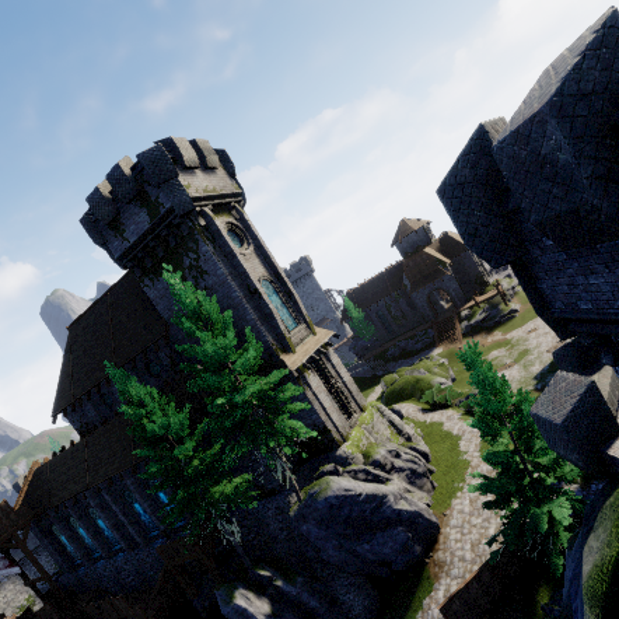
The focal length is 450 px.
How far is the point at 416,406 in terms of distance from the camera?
131 ft

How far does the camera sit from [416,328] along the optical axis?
63.2 meters

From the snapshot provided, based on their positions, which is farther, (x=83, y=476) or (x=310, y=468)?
(x=83, y=476)

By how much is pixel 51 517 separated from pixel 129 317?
18391mm

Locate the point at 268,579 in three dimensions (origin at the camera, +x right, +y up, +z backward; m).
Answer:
(-2.26, -14.76, -23.20)

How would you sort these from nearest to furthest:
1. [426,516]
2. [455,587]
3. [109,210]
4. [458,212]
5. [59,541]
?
[458,212] < [455,587] < [426,516] < [109,210] < [59,541]

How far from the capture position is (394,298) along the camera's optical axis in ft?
218

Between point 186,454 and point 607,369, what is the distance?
61.7 ft

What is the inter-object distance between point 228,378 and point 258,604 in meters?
12.6

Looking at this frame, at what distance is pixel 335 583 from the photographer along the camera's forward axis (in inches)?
923

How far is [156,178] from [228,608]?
75.7 ft

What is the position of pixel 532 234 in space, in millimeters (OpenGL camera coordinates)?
(3699, 1211, -7467)

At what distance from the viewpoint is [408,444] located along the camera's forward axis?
1169 inches

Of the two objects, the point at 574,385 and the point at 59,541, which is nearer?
the point at 574,385

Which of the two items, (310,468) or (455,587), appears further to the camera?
(310,468)

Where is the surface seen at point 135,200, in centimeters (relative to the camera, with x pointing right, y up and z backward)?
(-990, 605, -2659)

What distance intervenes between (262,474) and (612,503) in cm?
1985

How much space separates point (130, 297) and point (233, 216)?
9565mm

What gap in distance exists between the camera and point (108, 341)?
32.9 metres

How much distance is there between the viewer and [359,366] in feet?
202

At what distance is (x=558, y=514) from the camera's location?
599 inches

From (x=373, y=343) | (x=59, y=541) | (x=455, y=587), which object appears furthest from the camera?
(x=373, y=343)

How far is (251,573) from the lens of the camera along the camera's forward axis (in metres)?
23.8
